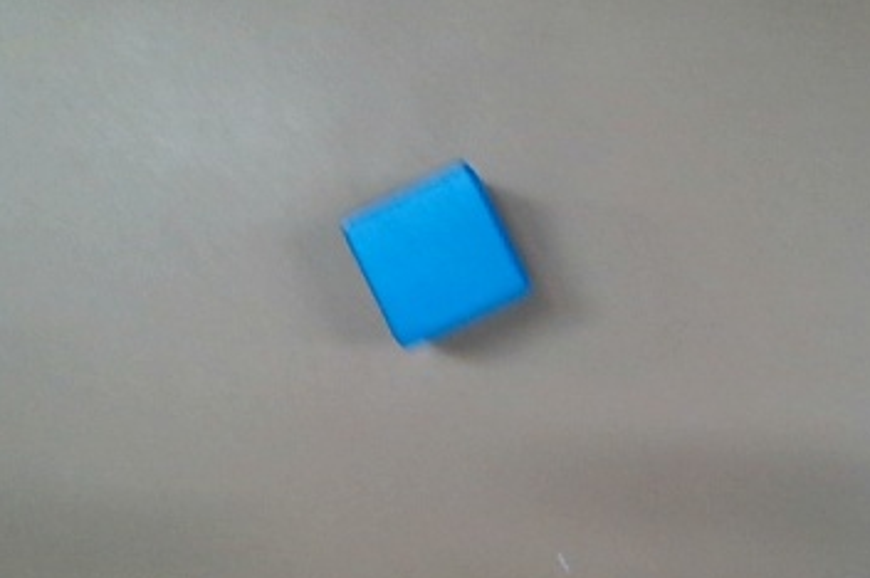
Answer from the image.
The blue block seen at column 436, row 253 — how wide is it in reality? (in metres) 0.048 metres
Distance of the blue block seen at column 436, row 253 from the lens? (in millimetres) 322 millimetres
